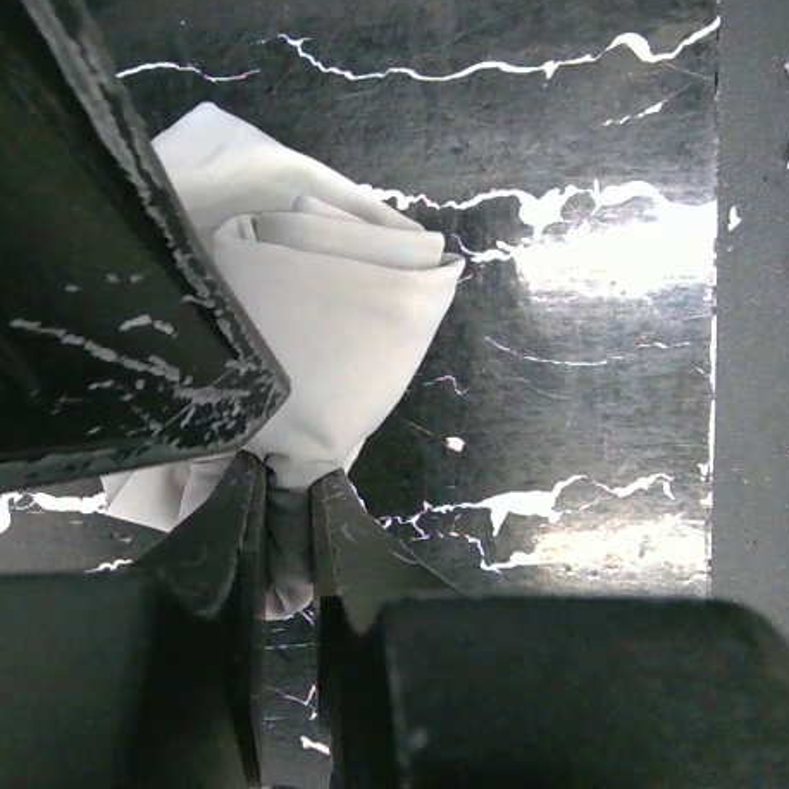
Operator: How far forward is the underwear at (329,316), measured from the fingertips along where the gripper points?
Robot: 5 millimetres
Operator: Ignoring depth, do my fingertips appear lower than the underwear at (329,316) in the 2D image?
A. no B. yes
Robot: B.
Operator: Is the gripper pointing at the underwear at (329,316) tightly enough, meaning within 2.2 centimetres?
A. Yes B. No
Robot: B.
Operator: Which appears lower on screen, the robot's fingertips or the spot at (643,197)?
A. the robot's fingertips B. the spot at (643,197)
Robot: A.
